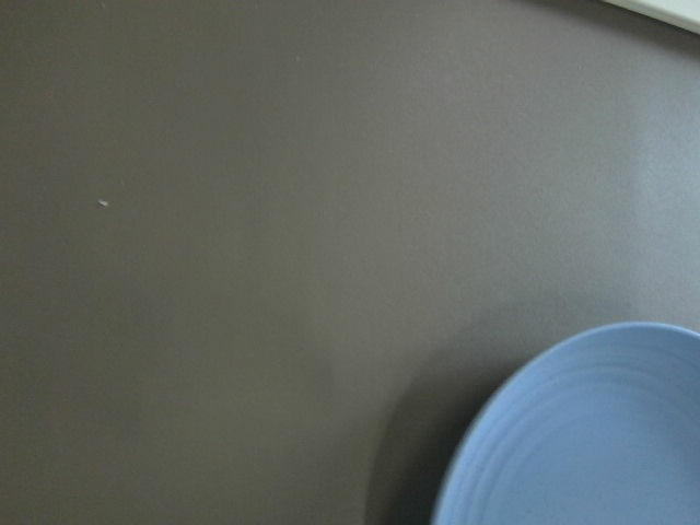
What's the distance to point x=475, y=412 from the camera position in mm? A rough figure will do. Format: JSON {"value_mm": 233}
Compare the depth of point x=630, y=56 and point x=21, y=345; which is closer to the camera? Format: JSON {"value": "point x=21, y=345"}
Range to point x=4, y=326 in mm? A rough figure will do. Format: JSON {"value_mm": 188}
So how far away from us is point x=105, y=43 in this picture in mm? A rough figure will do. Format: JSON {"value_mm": 211}
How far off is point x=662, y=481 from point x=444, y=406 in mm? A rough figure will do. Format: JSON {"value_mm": 123}
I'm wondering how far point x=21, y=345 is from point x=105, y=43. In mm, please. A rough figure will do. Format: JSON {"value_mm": 126}
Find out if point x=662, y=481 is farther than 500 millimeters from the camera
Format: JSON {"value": false}
